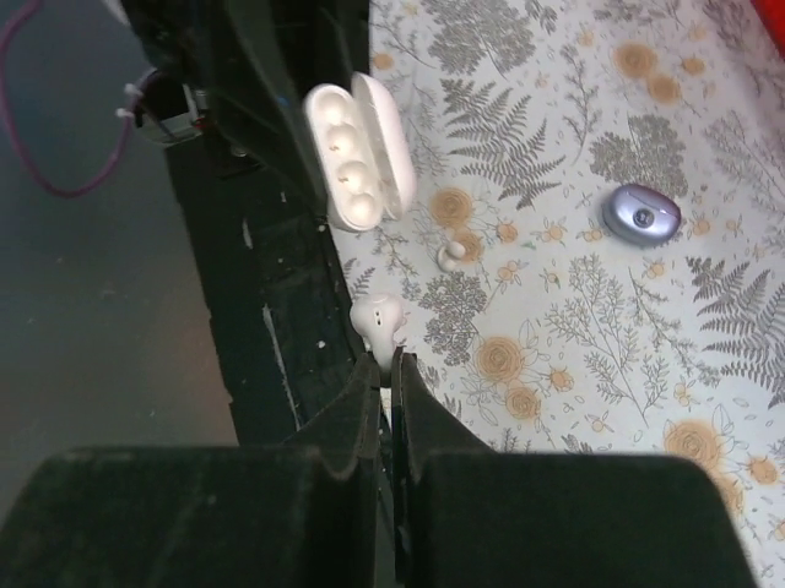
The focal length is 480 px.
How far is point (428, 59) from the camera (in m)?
0.486
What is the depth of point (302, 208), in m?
0.467
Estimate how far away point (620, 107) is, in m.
0.460
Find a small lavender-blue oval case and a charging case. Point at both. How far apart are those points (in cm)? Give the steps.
Small lavender-blue oval case: at (642, 214), depth ≈ 40.9 cm
Charging case: at (356, 128), depth ≈ 22.0 cm
Offset across the image ≈ 23.0 cm
Depth offset = 40.9 - 22.0 = 18.9 cm
Distance = √(offset across the image² + depth offset²) = √(23.0² + 18.9²) = 29.8 cm
